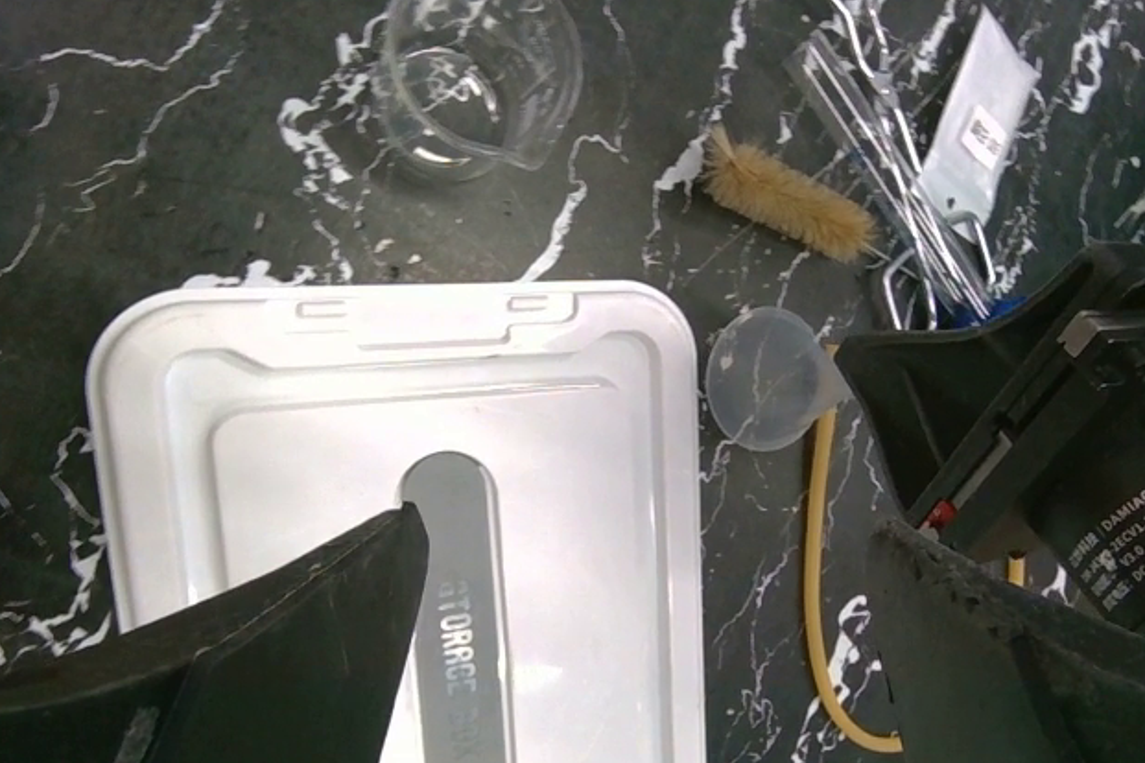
Estimate the brush's real width, not how big it looks in the image. (in m) 0.025 meters.
Compute the norm of the vector from the white lid at pixel column 288, row 397 to the brush at pixel column 760, row 188. (in m) 0.196 meters.
How much distance separates the camera from the white lid at pixel column 288, row 397 (m)? 0.269 meters.
